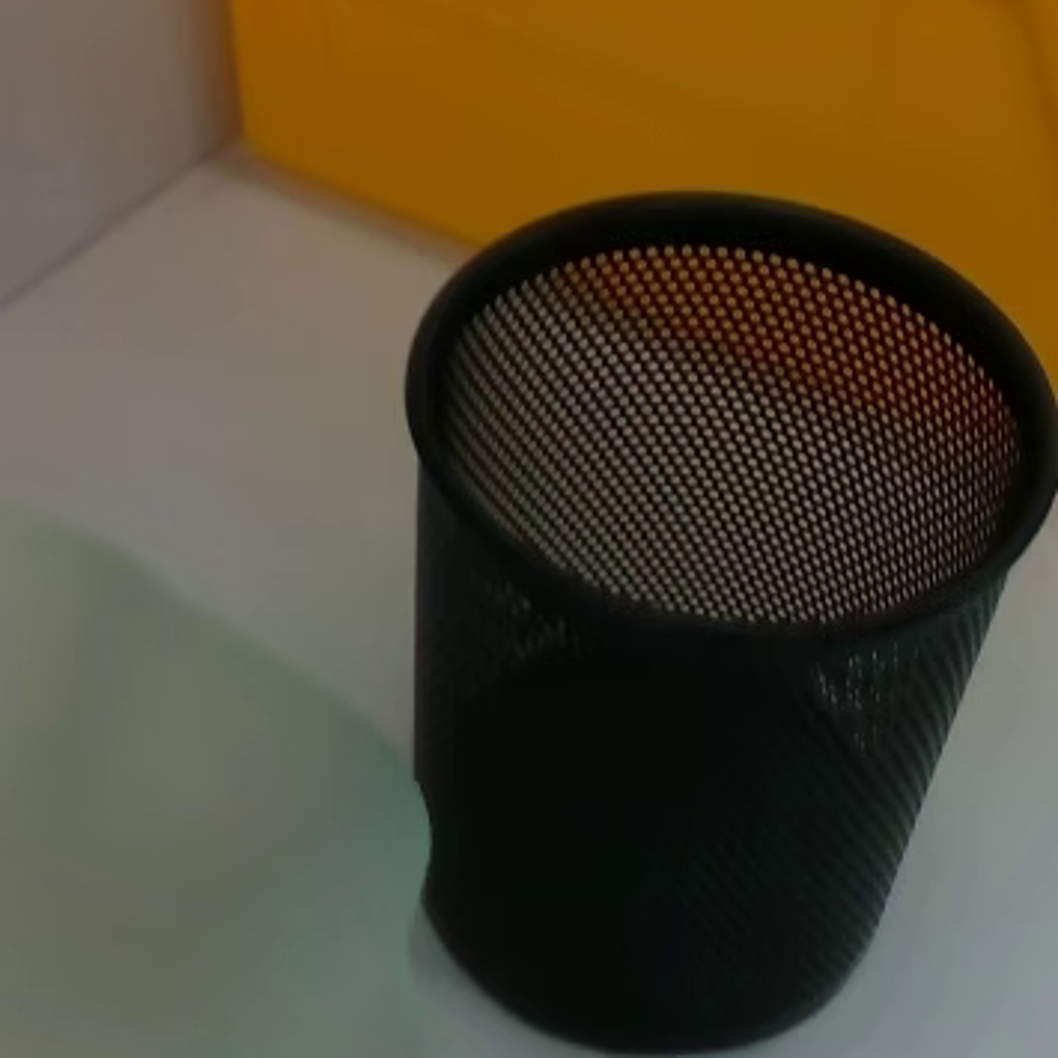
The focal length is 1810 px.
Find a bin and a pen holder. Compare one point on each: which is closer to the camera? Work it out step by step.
Bin: pixel (788, 31), depth ~ 32.1 cm
Pen holder: pixel (725, 630), depth ~ 20.2 cm
Compare the depths: 20.2 < 32.1
Closer: pen holder
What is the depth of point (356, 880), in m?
0.25
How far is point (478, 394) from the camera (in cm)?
24.9
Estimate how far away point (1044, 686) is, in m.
0.33
